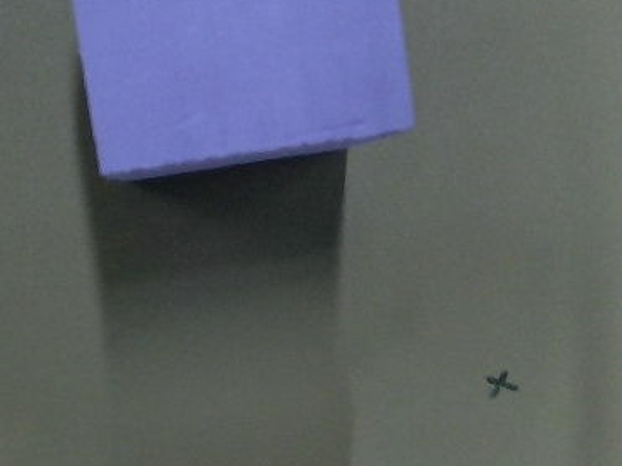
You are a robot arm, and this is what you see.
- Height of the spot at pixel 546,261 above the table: 0 inches
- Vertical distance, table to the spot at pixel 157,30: 2 inches
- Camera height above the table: 8 inches
